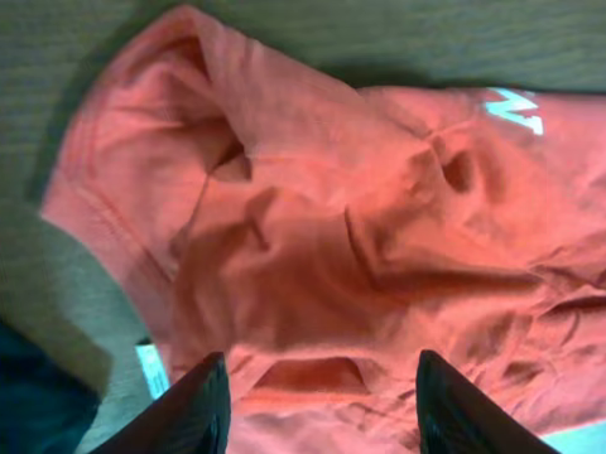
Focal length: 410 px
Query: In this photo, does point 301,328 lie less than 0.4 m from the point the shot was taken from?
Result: Yes
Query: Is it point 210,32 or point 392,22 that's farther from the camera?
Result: The more distant is point 392,22.
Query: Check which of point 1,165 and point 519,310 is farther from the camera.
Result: It's point 519,310.
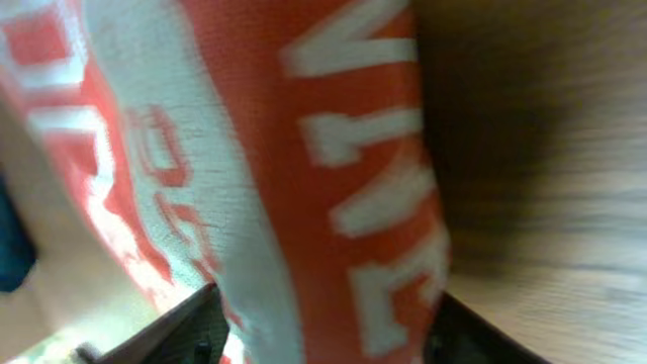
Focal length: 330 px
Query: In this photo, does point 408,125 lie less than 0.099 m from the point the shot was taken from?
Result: Yes
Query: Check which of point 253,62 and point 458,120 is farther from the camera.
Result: It's point 458,120.
